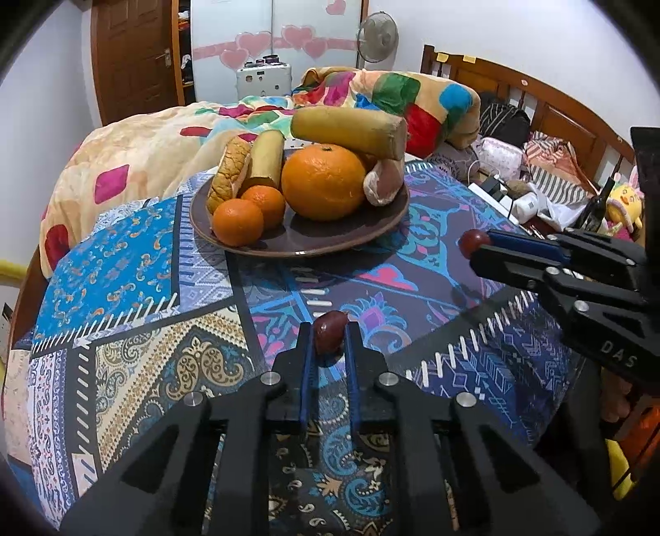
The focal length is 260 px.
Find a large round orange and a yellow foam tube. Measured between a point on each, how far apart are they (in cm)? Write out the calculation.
Large round orange: pixel (324, 175), depth ≈ 16.1 cm
Yellow foam tube: pixel (376, 132), depth ≈ 15.6 cm
Gap across the image ≈ 4.8 cm
Depth gap = 16.1 − 15.6 = 0.5 cm
Straight-line distance = √(gap across the image² + depth gap²) = √(4.8² + 0.5²) = 4.8 cm
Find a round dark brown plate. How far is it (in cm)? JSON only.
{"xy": [301, 237], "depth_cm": 18.1}
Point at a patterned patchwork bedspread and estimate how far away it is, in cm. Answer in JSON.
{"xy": [149, 315], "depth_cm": 13.8}
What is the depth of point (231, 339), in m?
0.131
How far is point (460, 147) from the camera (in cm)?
65.2
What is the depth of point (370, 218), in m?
0.193
